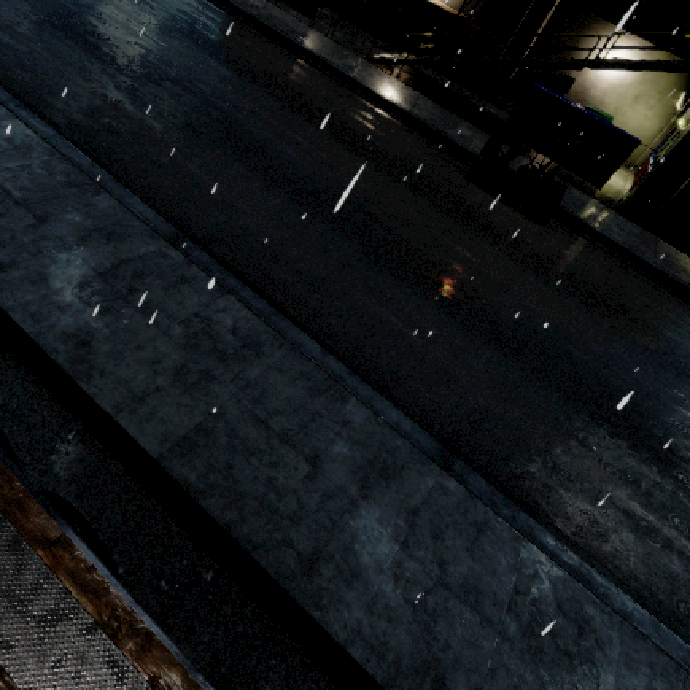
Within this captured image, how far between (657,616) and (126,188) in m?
9.70

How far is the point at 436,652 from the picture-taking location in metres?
5.31

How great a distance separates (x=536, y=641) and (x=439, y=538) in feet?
4.29

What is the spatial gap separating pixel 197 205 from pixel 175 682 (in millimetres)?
7345

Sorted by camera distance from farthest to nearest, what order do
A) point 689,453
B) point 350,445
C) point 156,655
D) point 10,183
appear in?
point 689,453, point 10,183, point 350,445, point 156,655

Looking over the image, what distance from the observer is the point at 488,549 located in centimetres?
632

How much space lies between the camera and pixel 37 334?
5624 millimetres

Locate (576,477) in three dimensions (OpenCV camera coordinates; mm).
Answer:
(3432, 1921, 8150)

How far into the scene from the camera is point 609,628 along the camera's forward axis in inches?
249

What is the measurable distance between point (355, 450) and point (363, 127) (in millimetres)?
11220

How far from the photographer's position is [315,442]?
247 inches

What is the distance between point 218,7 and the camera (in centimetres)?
1722

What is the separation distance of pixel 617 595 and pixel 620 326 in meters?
7.24

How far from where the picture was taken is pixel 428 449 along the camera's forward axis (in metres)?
6.90

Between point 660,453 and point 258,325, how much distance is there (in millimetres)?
7345

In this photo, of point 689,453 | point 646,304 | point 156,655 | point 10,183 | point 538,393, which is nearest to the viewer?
point 156,655

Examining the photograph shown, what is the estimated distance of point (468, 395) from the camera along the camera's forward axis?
8.39 metres

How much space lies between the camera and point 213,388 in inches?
242

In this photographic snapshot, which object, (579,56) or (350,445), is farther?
(579,56)

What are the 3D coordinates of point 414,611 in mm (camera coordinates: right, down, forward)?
(661, 2590, 5470)

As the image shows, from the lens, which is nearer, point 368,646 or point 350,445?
point 368,646

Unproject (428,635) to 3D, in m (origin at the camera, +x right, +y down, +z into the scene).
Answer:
(0.78, 2.76, 5.38)

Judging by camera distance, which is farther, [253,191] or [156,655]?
[253,191]
